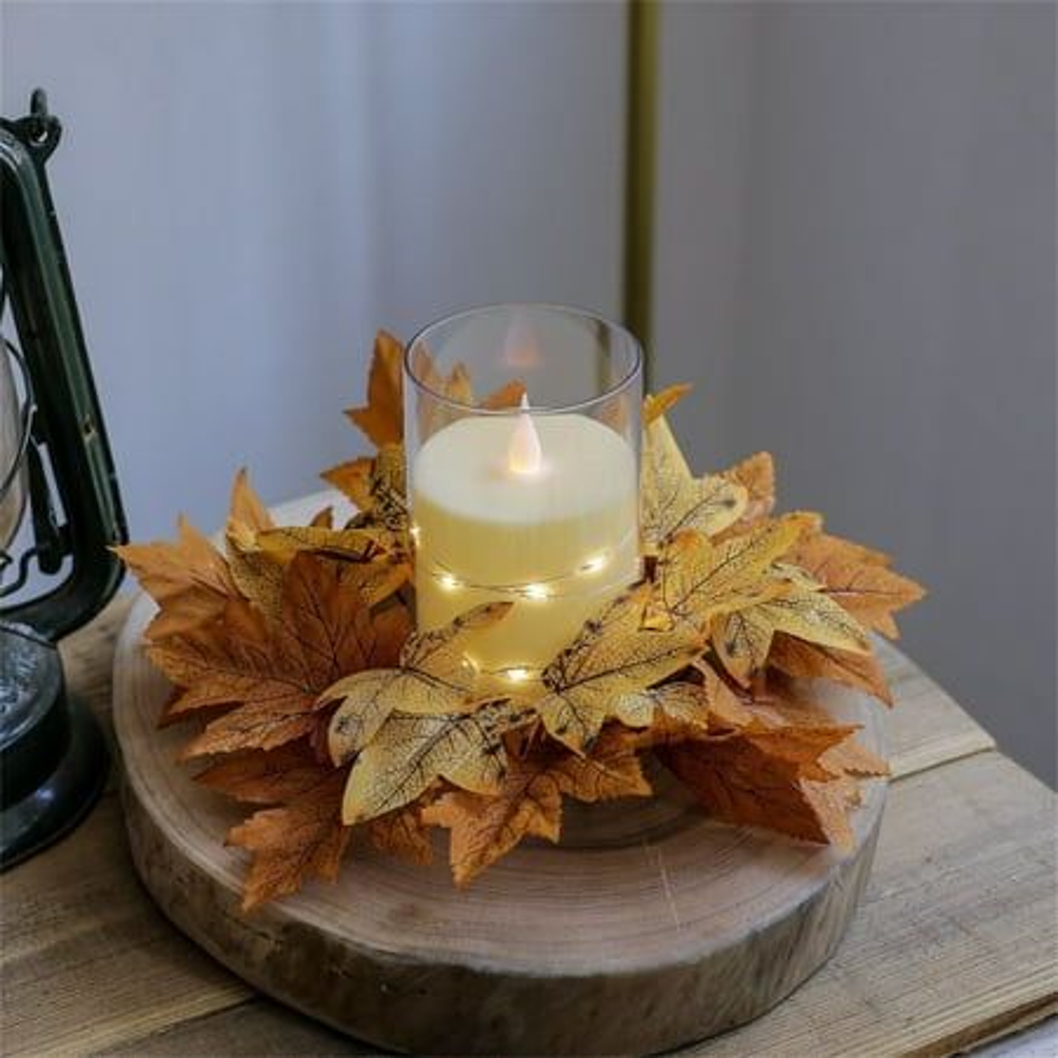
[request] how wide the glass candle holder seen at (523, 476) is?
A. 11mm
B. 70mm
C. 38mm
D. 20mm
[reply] B. 70mm
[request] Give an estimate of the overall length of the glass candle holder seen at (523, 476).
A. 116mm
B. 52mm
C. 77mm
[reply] A. 116mm
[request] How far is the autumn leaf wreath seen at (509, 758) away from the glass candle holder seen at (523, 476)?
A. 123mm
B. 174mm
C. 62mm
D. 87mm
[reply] D. 87mm
